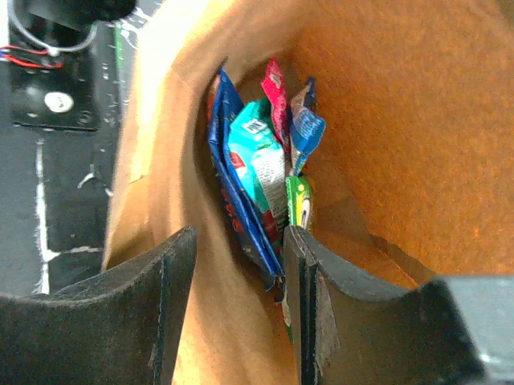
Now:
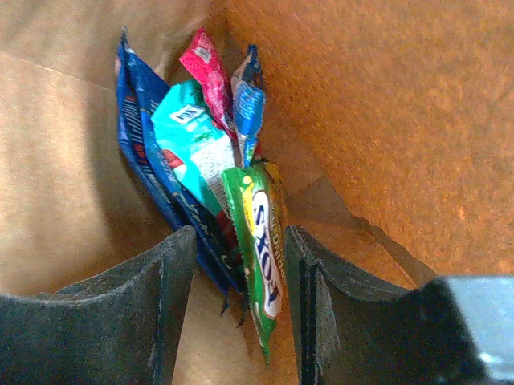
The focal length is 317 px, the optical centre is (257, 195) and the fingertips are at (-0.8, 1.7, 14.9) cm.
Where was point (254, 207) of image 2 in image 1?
[301, 210]
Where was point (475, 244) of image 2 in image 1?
[482, 253]
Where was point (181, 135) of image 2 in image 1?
[249, 142]
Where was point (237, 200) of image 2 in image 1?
[293, 202]
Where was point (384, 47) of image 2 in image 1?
[440, 103]
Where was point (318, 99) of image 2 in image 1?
[364, 131]
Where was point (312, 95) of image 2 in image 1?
[358, 126]
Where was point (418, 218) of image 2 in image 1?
[436, 235]
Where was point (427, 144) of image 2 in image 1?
[459, 178]
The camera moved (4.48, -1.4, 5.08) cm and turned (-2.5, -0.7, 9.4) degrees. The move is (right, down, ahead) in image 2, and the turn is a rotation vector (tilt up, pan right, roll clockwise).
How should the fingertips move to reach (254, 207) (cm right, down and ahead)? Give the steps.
In image 1: (301, 210)
Lens distortion: small
Without the rotation = (301, 210) rotated by (2.5, 0.7, -9.4) degrees = (306, 189)
Parallax in x = 306 − 254 = 52 px
Pixels from centre = 306 − 257 = 49 px
Depth = (focal length × move right − pixels from centre × move ahead) ÷ parallax = (317 × 4.48 − 49 × 5.08) ÷ 52 = (1420.16 − 248.92) ÷ 52 = 1171.24 ÷ 52 = 22.5 cm
Right of the camera = (x − centre x) × depth ÷ focal length = (254 − 257) × 22.5 ÷ 317 = -0.2 cm
Down from the camera = (y − centre y) × depth ÷ focal length = (207 − 195) × 22.5 ÷ 317 = 0.9 cm
From the fingertips = (right, down, depth) − fingertips = (-0.2, 0.9, 22.5) − (-0.8, 1.7, 14.9) = (0.6, -0.8, 7.6) cm
Between the fingers? no
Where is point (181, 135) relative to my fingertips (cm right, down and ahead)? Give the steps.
In image 1: (249, 142)
Lens distortion: small
Without the rotation = (249, 142) rotated by (2.5, 0.7, -9.4) degrees = (243, 129)
Parallax in x = 243 − 181 = 62 px
Pixels from centre = 243 − 257 = -14 px
Depth = (focal length × move right − pixels from centre × move ahead) ÷ parallax = (317 × 4.48 − (-14) × 5.08) ÷ 62 = (1420.16 − (-71.12)) ÷ 62 = 1491.28 ÷ 62 = 24.1 cm
Right of the camera = (x − centre x) × depth ÷ focal length = (181 − 257) × 24.1 ÷ 317 = -5.8 cm
Down from the camera = (y − centre y) × depth ÷ focal length = (135 − 195) × 24.1 ÷ 317 = -4.6 cm
From the fingertips = (right, down, depth) − fingertips = (-5.8, -4.6, 24.1) − (-0.8, 1.7, 14.9) = (-5.0, -6.3, 9.2) cm
Between the fingers? no
